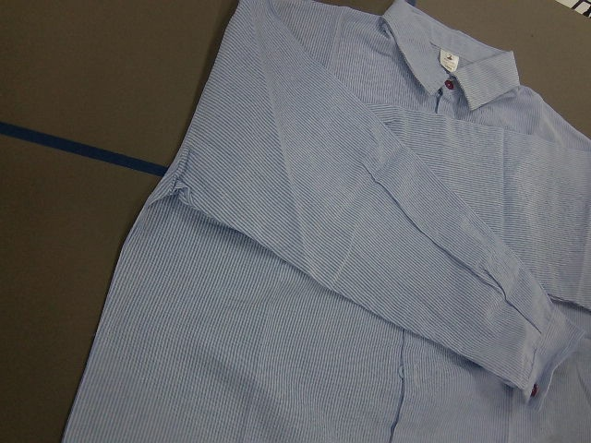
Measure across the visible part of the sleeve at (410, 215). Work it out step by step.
Physical size ≈ 40.9 cm
Endpoints: (199, 101), (540, 286)
Apparent size = √((540 - 199)² + (286 - 101)²) = 388 px
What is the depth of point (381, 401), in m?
0.39
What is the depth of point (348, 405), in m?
0.38
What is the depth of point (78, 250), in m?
0.34
